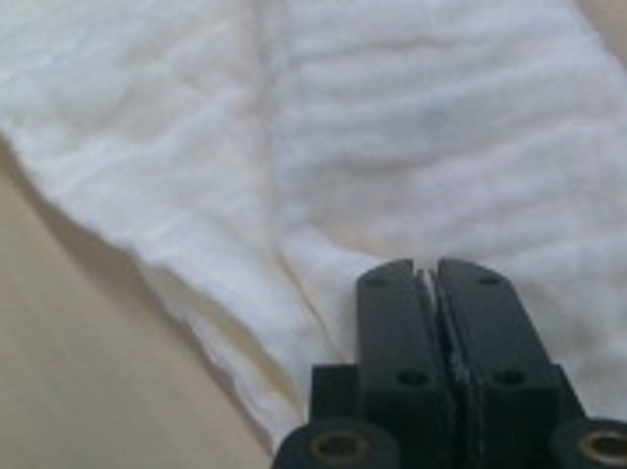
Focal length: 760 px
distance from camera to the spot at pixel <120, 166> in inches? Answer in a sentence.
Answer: From the lens, the spot at pixel <120, 166> is about 4.9 in away.
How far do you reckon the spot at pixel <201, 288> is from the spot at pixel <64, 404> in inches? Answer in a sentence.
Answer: Measured in 3D, the distance from the spot at pixel <201, 288> to the spot at pixel <64, 404> is 1.4 in.
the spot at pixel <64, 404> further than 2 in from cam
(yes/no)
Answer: yes
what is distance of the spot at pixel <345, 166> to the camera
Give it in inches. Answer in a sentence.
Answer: From where the picture was taken, the spot at pixel <345, 166> is about 4.5 in away.
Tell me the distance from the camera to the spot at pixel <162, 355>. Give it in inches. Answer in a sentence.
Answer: The distance from the camera to the spot at pixel <162, 355> is 4.7 in.
